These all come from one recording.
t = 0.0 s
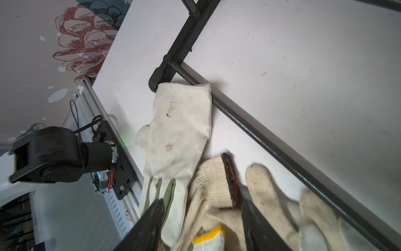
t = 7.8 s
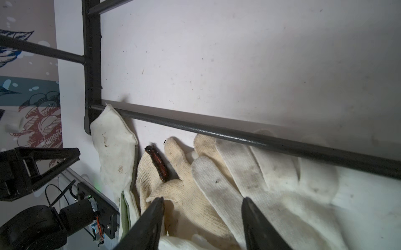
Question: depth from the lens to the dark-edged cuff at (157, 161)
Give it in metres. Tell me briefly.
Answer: Around 0.232 meters.

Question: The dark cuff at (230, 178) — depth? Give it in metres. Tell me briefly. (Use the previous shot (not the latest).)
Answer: Looks like 0.199 meters.

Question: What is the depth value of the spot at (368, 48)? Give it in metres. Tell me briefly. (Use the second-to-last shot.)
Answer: Estimated at 0.156 meters.

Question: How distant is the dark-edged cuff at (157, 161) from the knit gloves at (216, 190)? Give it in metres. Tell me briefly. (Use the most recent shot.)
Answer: I get 0.117 meters.

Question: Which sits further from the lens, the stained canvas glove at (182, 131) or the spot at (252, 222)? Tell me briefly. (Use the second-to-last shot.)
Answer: The stained canvas glove at (182, 131), I'd say.

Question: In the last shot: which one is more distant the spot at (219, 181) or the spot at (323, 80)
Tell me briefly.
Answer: Farther: the spot at (219, 181)

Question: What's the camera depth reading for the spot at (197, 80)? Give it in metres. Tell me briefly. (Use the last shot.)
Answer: 0.191 meters or so.

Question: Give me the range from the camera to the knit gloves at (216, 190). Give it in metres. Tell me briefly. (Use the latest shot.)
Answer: Depth: 0.159 meters.

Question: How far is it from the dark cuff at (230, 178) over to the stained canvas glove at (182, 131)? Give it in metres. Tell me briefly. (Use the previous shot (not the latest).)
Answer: Straight line: 0.116 meters.

